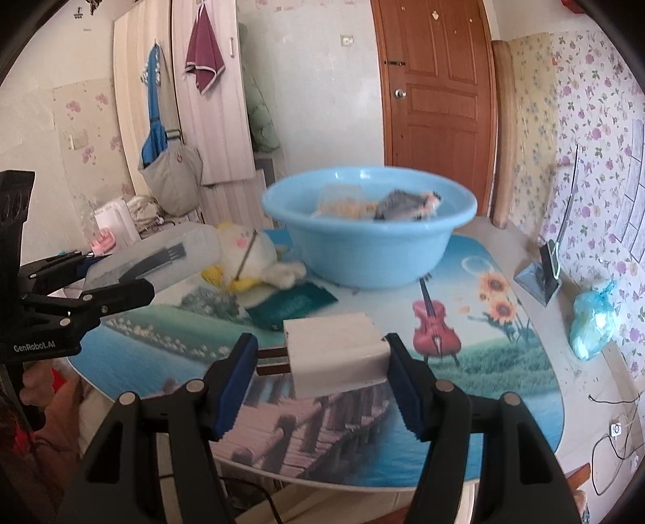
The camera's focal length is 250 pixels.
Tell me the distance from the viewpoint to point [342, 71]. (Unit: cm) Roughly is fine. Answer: around 118 cm
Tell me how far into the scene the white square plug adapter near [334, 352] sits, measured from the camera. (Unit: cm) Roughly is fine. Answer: around 10 cm
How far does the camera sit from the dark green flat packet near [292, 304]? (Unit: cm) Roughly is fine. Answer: around 24 cm
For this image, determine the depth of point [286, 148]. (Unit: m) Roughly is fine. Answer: around 1.52 m
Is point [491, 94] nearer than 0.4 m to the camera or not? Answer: nope
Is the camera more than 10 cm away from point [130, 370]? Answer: yep
